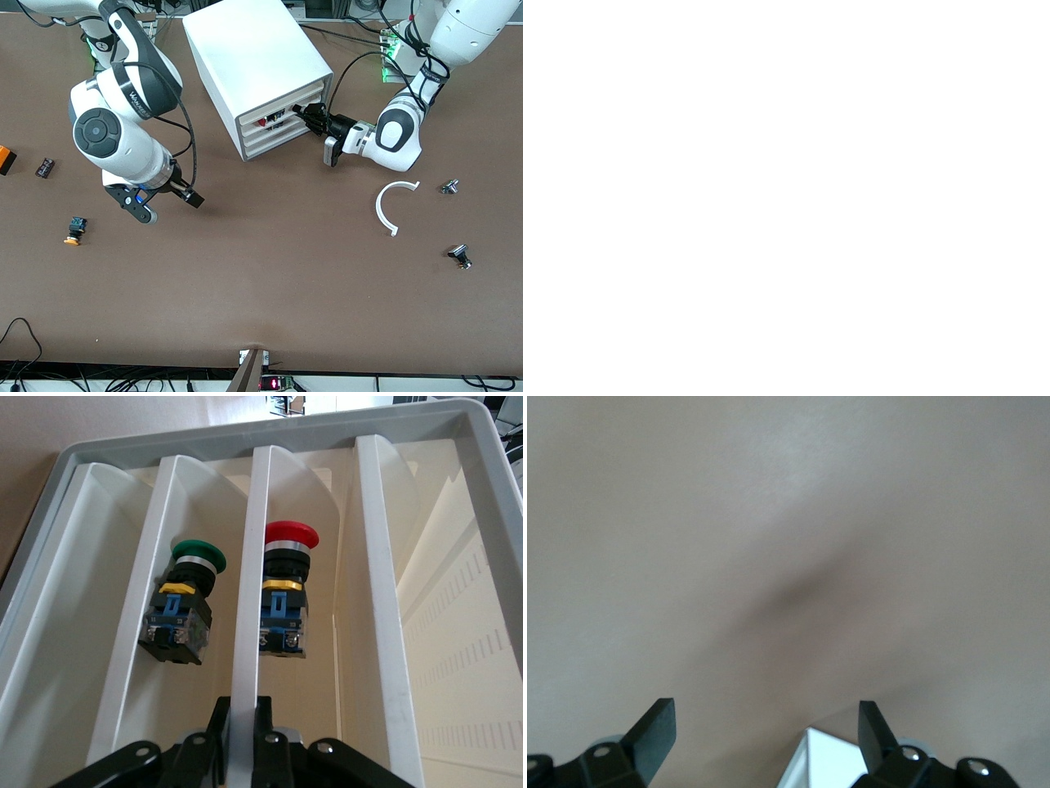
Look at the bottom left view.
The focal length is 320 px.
The image puts the green-headed button at pixel <189, 600> at a depth of 18.5 cm.
The straight-line distance between the green-headed button at pixel <189, 600> and the red button at pixel <286, 592> is 5.7 cm.
The distance from the camera to the red button at pixel <286, 592> is 17.7 cm.
In this image, the depth of pixel <362, 635> is roughly 17.9 cm.
